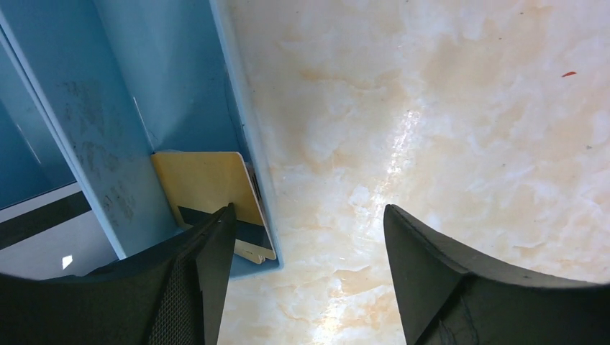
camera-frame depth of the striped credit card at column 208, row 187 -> 161 millimetres.
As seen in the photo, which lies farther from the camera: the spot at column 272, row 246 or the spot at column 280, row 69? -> The spot at column 280, row 69.
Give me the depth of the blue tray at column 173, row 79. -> 188 millimetres.
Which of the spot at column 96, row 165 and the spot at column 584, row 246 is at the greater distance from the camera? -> The spot at column 584, row 246.
